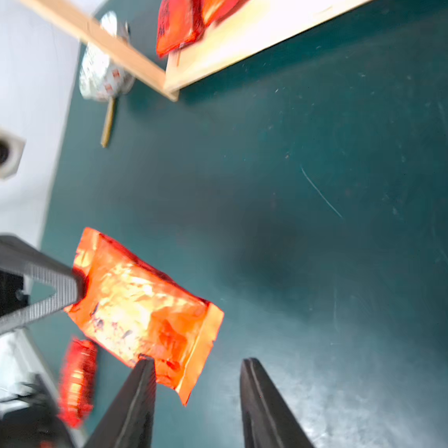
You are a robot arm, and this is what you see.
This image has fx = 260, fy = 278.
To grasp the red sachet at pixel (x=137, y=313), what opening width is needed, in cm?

5.1 cm.

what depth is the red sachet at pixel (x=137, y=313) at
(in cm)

14.5 cm.

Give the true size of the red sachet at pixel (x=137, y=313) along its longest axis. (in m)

0.083 m.

